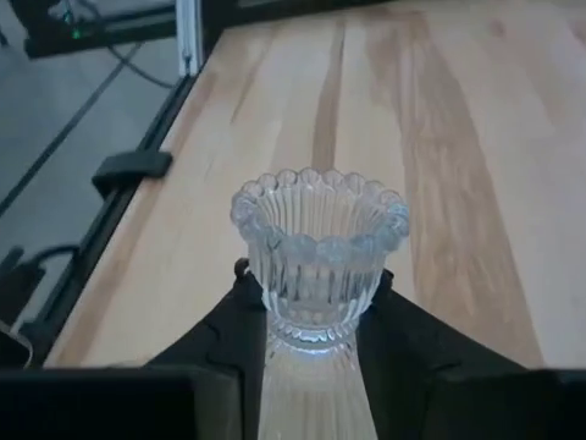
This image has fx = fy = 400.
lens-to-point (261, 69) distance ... 0.377 metres.
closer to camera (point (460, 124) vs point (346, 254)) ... Point (346, 254).
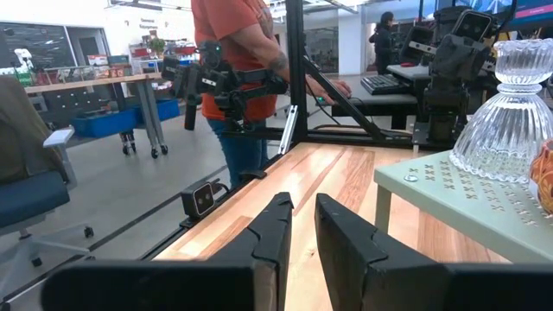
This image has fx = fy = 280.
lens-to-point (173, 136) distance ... 3.913 metres.
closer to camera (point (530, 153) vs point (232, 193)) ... Point (530, 153).
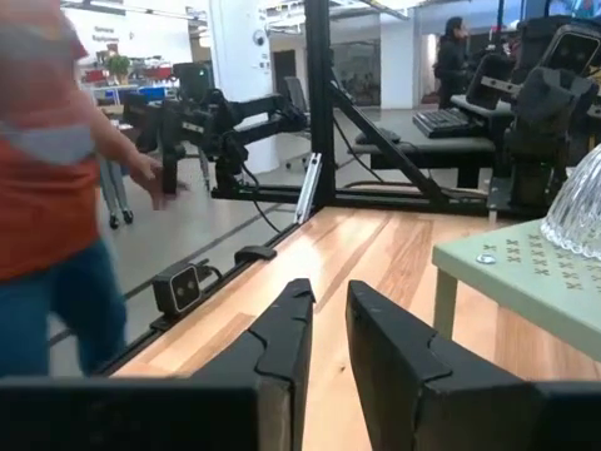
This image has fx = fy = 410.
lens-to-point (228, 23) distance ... 3.207 metres.
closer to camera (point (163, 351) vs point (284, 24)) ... Point (163, 351).
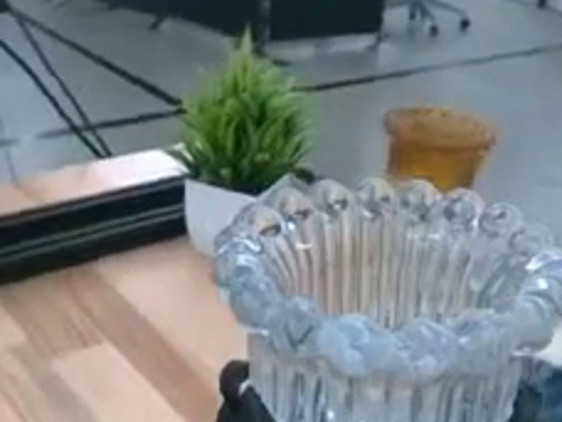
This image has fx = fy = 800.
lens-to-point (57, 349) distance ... 0.536 metres.
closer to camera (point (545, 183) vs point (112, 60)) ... Point (545, 183).
